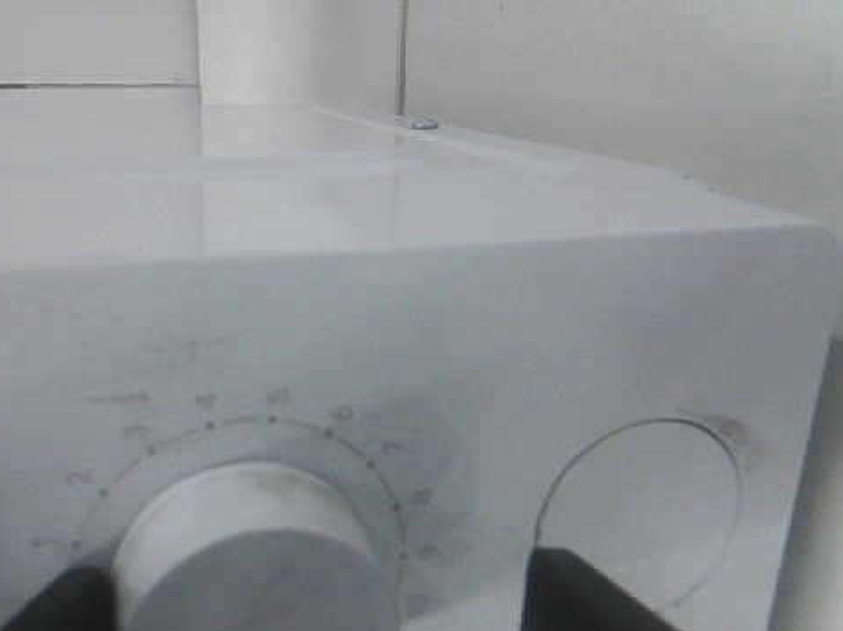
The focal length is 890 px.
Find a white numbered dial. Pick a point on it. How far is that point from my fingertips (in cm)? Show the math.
Where the fingertips would meet: at (297, 625), depth ≈ 12.0 cm
White numbered dial: at (251, 605), depth ≈ 10.9 cm
Ahead = object depth - fingertip depth = 10.9 - 12.0 = -1.1 cm
Right of the fingertips ≈ -0.6 cm
Down from the fingertips ≈ -0.5 cm
Distance = √(ahead² + right² + down²) = √((-1.1)² + (-0.6)² + (-0.5)²) = 1.3 cm
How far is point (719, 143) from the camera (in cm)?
18.1
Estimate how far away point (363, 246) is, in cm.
11.6
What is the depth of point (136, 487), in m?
0.117
